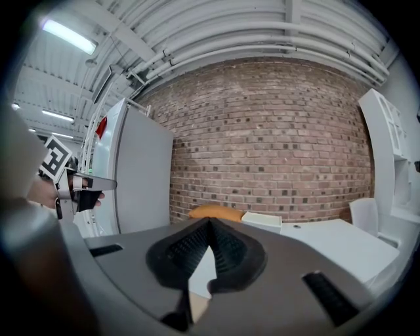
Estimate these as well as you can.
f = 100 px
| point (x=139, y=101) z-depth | 146.3 centimeters |
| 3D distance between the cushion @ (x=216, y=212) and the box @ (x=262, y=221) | 30.1 centimeters |
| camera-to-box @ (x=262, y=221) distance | 53.3 centimeters |
